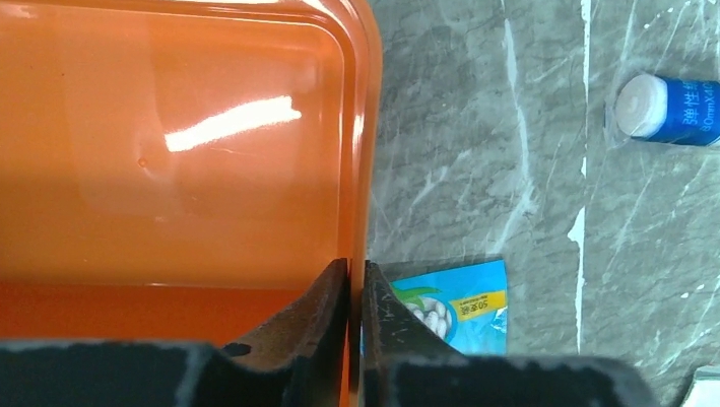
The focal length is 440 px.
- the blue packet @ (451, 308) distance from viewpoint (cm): 25.0
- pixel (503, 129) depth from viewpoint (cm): 23.2
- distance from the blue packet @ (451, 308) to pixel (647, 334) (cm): 14.1
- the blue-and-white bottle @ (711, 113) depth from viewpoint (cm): 20.2
